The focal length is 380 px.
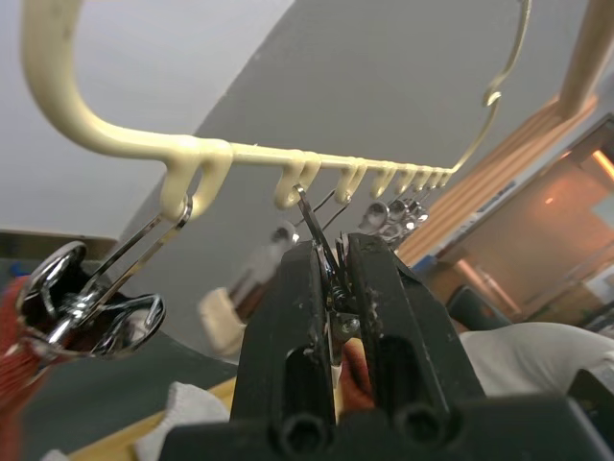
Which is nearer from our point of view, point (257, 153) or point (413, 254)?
point (257, 153)

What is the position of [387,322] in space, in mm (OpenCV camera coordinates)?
(14, 16, 65)

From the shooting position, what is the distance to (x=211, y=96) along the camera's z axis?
1.041 meters

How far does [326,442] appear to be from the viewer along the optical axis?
49 mm

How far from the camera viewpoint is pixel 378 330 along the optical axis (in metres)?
0.064

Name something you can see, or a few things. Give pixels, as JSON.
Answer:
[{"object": "hanger", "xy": [135, 134]}]

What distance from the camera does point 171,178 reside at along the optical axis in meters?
0.078

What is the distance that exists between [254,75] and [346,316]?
95.8cm

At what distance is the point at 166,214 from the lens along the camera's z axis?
8.6 centimetres

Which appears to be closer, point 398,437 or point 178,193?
point 398,437

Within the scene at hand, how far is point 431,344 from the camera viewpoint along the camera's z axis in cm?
6.5

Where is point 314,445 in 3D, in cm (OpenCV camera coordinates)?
(0.1, 2.8, 5.0)

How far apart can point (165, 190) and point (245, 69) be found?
0.973 metres

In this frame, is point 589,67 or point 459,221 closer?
point 589,67

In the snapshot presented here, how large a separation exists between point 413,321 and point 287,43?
3.161 ft

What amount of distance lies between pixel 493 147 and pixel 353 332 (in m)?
0.458

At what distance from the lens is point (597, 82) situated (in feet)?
1.084

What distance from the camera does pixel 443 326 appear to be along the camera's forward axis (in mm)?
69
